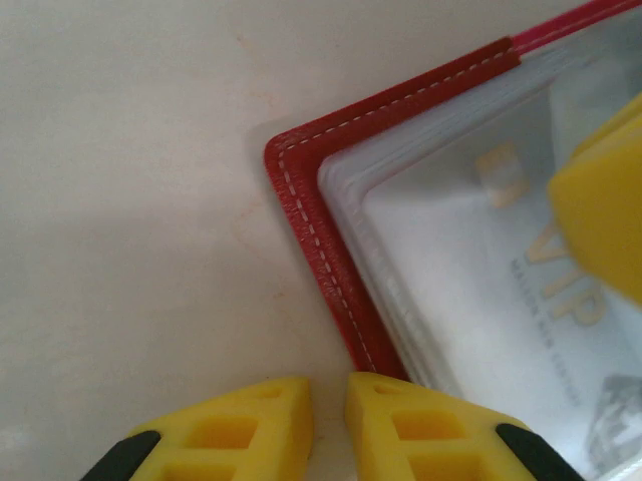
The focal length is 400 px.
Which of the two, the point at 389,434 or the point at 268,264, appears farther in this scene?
the point at 268,264

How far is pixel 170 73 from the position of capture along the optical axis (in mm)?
76

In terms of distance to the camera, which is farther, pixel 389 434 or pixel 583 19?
pixel 583 19

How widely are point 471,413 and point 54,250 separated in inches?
3.28

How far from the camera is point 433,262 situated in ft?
0.268

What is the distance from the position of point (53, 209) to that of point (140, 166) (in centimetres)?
1.9

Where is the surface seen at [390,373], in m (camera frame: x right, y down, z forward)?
(0.015, 0.029, 0.084)

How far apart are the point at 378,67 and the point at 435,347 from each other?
60mm

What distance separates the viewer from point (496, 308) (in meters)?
0.084

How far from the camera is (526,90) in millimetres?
83

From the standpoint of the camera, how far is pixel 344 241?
8.1 centimetres

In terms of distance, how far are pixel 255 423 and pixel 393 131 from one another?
6.1 cm

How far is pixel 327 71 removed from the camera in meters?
0.080

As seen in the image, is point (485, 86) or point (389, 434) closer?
point (389, 434)

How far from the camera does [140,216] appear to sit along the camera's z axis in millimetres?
78

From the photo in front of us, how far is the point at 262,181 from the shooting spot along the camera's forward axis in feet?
0.264

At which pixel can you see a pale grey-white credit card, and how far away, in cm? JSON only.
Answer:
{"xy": [542, 302], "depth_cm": 8.5}

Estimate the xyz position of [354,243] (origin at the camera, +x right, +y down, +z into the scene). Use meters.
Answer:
(0.007, 0.001, 0.081)
